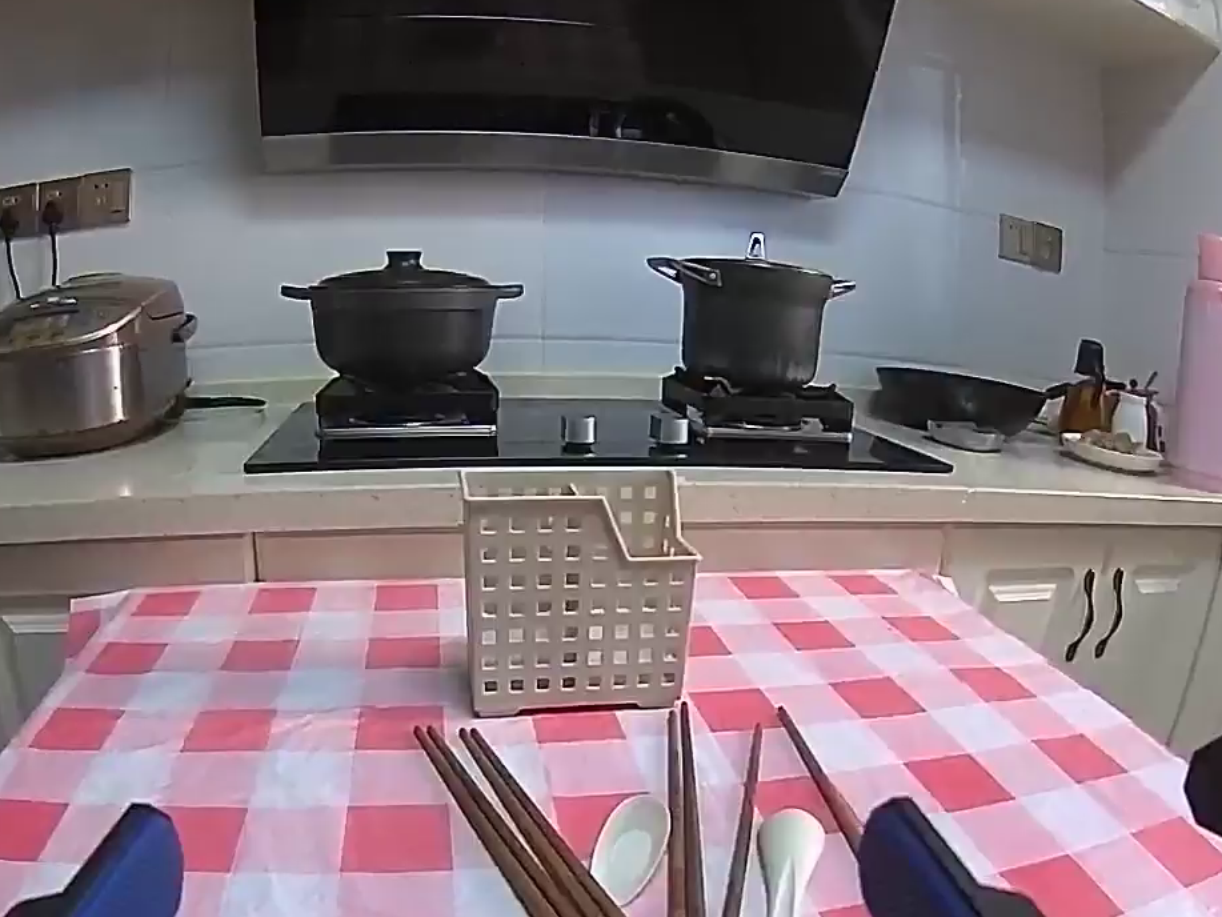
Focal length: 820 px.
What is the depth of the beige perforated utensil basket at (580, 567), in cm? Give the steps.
True span ~ 14.3 cm
Edge pixels: (466, 594), (693, 585)
Span in the image = sqrt((693 - 466)**2 + (594 - 585)**2) = 227 px
Distance = focal length * true span / span in the image = 820 * 14.3 / 227 = 51.7 cm
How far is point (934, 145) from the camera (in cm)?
123.7
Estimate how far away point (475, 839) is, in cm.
41.3
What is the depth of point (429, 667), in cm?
60.7
